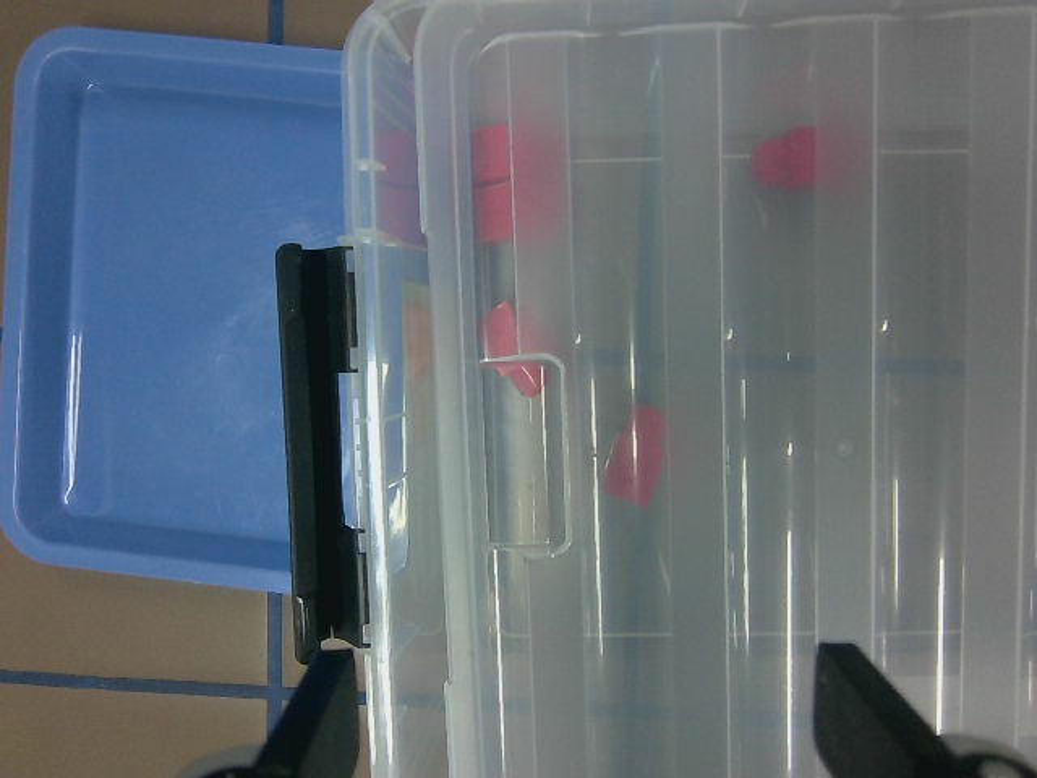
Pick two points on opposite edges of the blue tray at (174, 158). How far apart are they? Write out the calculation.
Actual span: about 33.5 cm
Edges: (145, 575), (190, 38)
Apparent span = sqrt((190 - 145)^2 + (575 - 38)^2) = 539 px
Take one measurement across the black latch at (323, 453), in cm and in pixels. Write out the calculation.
Actual span: about 16.4 cm
Edges: (314, 250), (332, 635)
Apparent span = sqrt((332 - 314)^2 + (635 - 250)^2) = 385 px
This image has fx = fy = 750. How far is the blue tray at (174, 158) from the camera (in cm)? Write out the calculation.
Distance = focal length * actual span / apparent span = 750 * 33.5 / 539 = 46.6 cm
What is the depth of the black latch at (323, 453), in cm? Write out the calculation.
Distance = focal length * actual span / apparent span = 750 * 16.4 / 385 = 31.9 cm
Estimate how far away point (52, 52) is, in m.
0.447
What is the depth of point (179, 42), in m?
0.448
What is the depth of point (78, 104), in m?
0.471
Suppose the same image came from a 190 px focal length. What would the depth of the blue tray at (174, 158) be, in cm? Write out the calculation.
Distance = focal length * actual span / apparent span = 190 * 33.5 / 539 = 11.8 cm
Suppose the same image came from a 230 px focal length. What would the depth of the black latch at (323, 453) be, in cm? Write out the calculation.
Distance = focal length * actual span / apparent span = 230 * 16.4 / 385 = 9.8 cm
